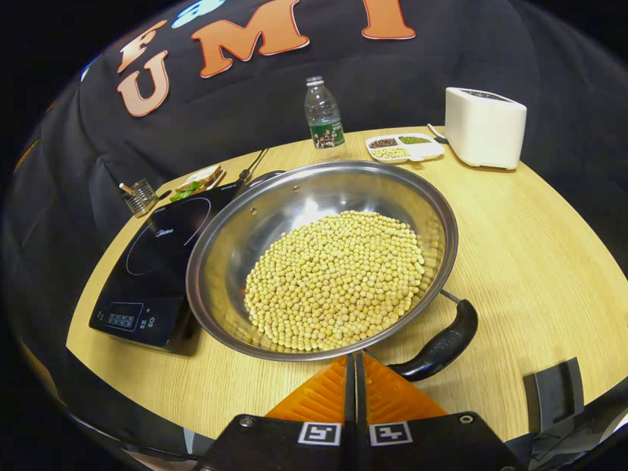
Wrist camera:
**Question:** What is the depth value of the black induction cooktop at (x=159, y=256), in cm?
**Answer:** Around 30.8 centimetres

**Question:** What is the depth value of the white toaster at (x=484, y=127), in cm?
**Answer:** Around 28.4 centimetres

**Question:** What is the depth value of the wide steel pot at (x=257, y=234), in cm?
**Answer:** Around 30.3 centimetres

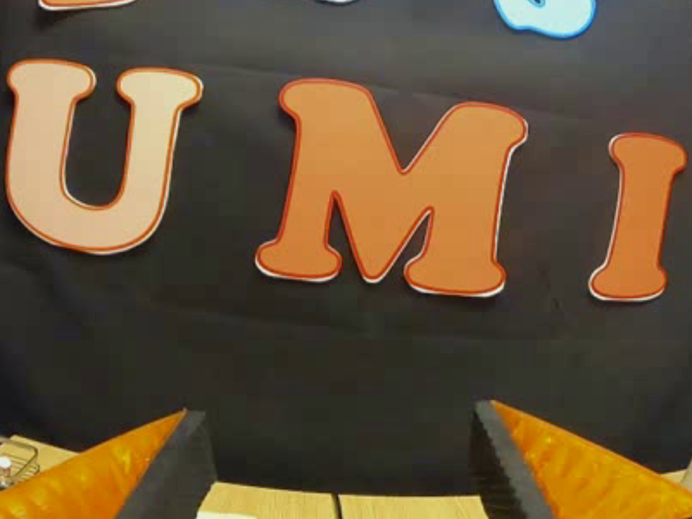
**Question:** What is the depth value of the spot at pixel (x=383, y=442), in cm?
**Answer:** Around 76.4 centimetres

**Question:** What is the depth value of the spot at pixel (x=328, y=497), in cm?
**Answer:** Around 71.5 centimetres

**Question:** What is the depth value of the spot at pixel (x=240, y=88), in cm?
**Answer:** Around 68.6 centimetres

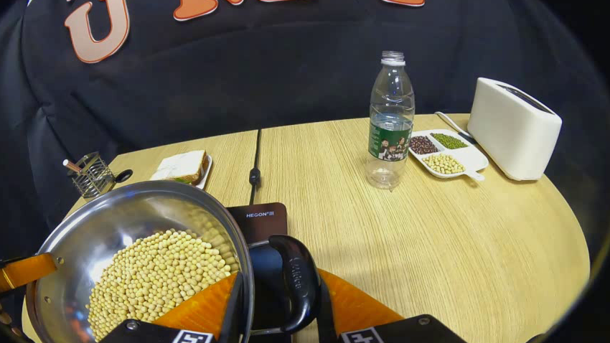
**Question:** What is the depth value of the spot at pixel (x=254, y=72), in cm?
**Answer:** Around 51.6 centimetres

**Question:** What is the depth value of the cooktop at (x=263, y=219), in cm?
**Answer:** Around 25.2 centimetres

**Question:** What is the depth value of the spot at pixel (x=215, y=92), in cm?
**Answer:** Around 52.1 centimetres

